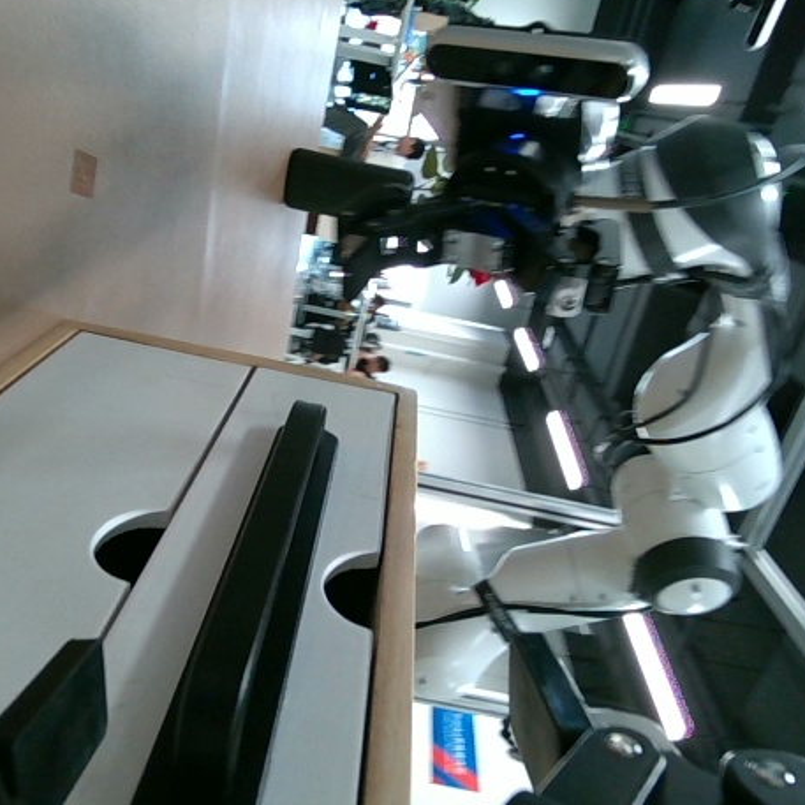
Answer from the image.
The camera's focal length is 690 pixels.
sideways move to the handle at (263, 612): 0.014m left.
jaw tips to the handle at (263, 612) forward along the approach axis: 0.021m.
